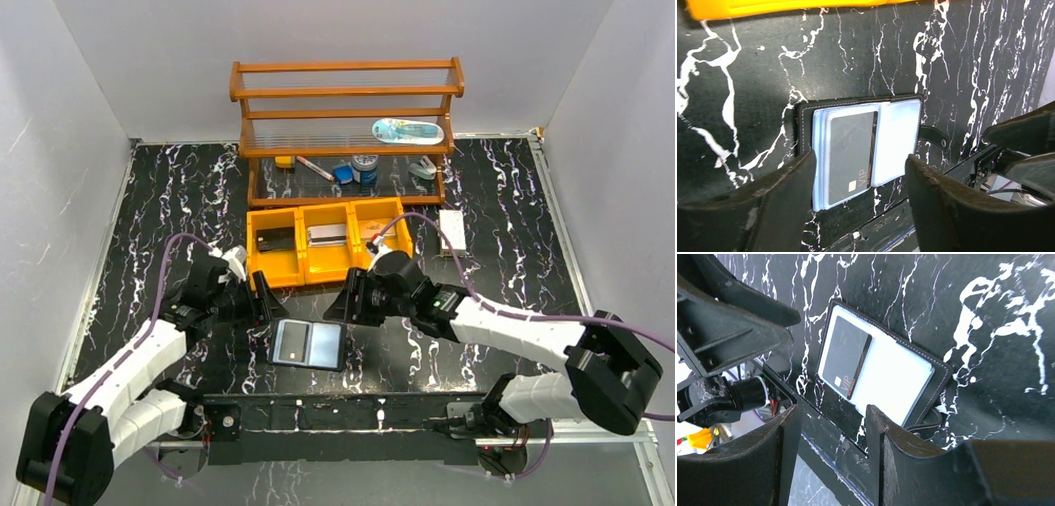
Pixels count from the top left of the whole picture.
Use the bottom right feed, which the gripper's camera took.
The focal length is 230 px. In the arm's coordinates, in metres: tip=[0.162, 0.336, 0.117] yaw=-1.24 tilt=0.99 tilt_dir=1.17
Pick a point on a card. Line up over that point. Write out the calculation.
Card: pixel (844, 359)
Spot straight below the gripper: (909, 383)
Offset right in the picture: about -0.083 m
Offset up in the picture: about 0.012 m
Picture right, in the arm's axes = (cos(yaw), sin(yaw)) = (cos(-1.24), sin(-1.24)) = (0.325, -0.946)
Picture up, in the arm's axes = (-sin(yaw), cos(yaw)) = (0.946, 0.325)
Move = offset right * picture right + offset up * picture up = -0.083 * (0.325, -0.946) + 0.012 * (0.946, 0.325) = (-0.016, 0.082) m
Target = tip + move = (0.162, 0.336) + (-0.016, 0.082) = (0.146, 0.418) m
Length of the move = sqrt((-0.016)^2 + 0.082^2) = 0.084 m
Lined up before moving (within 0.02 m)? 0.084 >= 0.02, so no
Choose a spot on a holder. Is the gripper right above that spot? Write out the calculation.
Holder: pixel (894, 377)
Spot straight below the gripper: (909, 383)
Offset right in the picture: about -0.016 m
Offset up in the picture: about 0.001 m
Picture right, in the arm's axes = (cos(yaw), sin(yaw)) = (cos(-1.24), sin(-1.24)) = (0.325, -0.946)
Picture up, in the arm's axes = (-sin(yaw), cos(yaw)) = (0.946, 0.325)
Move = offset right * picture right + offset up * picture up = -0.016 * (0.325, -0.946) + 0.001 * (0.946, 0.325) = (-0.004, 0.015) m
Target = tip + move = (0.162, 0.336) + (-0.004, 0.015) = (0.158, 0.351) m
Length of the move = sqrt((-0.004)^2 + 0.015^2) = 0.016 m
Lined up (within 0.02 m)? 0.016 < 0.02, so yes
